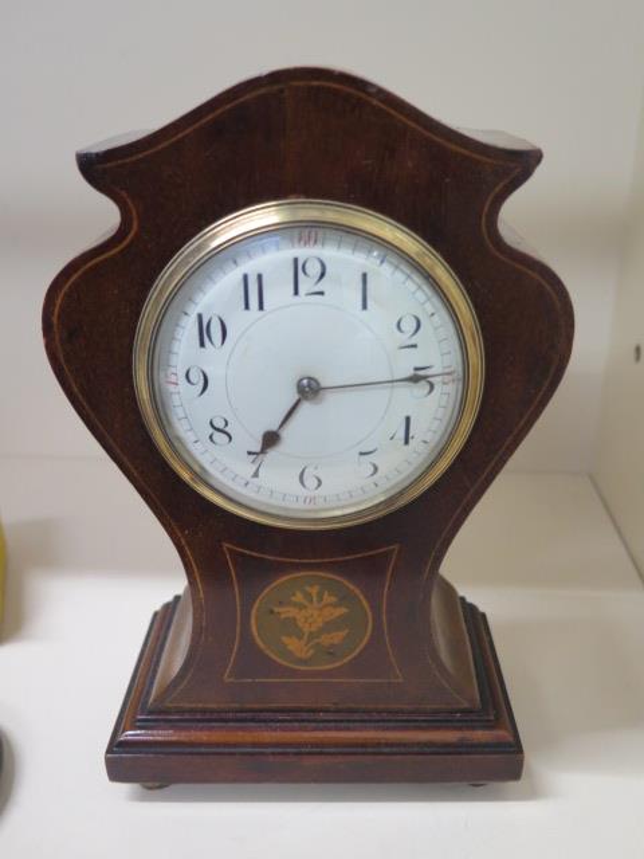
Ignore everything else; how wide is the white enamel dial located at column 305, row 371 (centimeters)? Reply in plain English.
The span of the white enamel dial located at column 305, row 371 from edge to edge is 9.8 centimeters.
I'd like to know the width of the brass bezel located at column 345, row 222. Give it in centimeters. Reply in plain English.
In reality, the brass bezel located at column 345, row 222 is 10.5 centimeters wide.
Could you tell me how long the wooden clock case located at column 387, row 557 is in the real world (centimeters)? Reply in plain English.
At its longest, the wooden clock case located at column 387, row 557 measures roughly 23.2 centimeters.
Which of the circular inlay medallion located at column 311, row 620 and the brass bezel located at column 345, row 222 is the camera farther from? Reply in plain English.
Of the circular inlay medallion located at column 311, row 620 and the brass bezel located at column 345, row 222, the camera is farther from the circular inlay medallion.
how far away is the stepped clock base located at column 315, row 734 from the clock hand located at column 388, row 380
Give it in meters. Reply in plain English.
A straight line from the clock hand located at column 388, row 380 to the stepped clock base located at column 315, row 734 would be 0.135 meters long.
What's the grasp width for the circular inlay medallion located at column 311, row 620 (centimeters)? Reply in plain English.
A gripper closing on the circular inlay medallion located at column 311, row 620 needs an opening of about 4.1 centimeters.
